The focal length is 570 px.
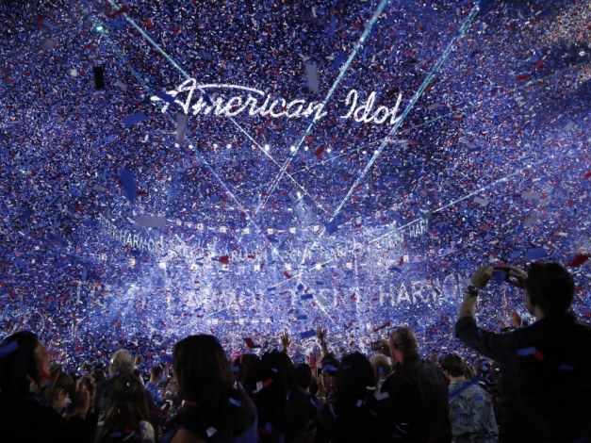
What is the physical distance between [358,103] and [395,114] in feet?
5.18

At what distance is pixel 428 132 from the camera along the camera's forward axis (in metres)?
21.8

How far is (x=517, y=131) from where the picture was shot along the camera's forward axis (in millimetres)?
19915

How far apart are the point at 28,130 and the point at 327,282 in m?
12.0

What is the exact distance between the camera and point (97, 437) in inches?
126

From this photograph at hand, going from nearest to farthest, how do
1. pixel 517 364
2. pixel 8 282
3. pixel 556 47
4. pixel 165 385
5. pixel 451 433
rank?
1. pixel 517 364
2. pixel 451 433
3. pixel 165 385
4. pixel 8 282
5. pixel 556 47

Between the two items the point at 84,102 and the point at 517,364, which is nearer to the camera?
the point at 517,364

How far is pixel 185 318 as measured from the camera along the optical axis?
67.5 feet

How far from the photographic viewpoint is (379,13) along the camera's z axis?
17.1 m

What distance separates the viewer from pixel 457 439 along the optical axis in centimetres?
384

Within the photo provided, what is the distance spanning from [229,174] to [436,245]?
8.78m

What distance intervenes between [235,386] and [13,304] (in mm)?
14351

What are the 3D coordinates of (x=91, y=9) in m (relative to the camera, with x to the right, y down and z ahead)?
(-5.34, -5.55, 14.89)

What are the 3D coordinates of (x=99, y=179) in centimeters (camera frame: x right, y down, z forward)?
(-641, -137, 1860)

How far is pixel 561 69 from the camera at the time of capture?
18556mm

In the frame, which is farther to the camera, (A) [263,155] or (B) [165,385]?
(A) [263,155]

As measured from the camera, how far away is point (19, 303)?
1469cm

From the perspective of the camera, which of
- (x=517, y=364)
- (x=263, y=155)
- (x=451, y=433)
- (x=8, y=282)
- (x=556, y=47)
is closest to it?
(x=517, y=364)

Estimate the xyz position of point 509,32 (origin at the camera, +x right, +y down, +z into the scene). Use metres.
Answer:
(6.51, -5.75, 17.53)

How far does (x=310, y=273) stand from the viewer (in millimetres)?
22406

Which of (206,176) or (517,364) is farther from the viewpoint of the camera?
(206,176)

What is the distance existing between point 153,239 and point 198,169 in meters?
3.18

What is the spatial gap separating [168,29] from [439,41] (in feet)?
27.2
